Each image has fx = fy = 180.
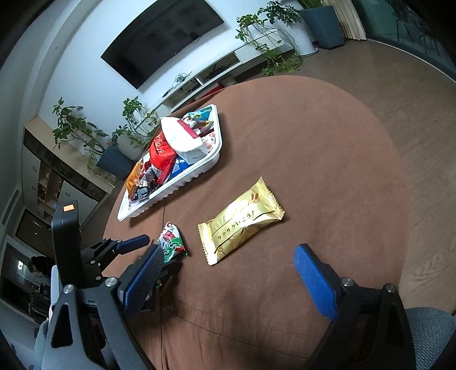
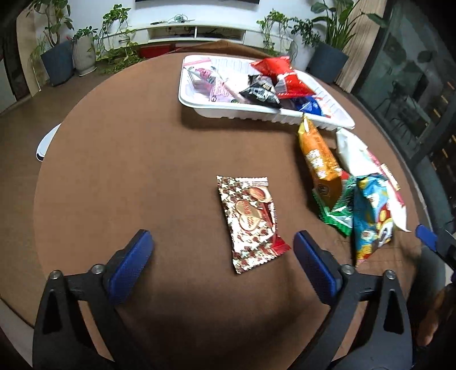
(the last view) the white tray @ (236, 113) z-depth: 0.25 metres
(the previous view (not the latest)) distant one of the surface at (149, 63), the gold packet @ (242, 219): the surface at (149, 63)
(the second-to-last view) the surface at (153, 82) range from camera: 1.71 metres
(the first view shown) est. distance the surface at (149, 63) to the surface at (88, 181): 2.31 metres
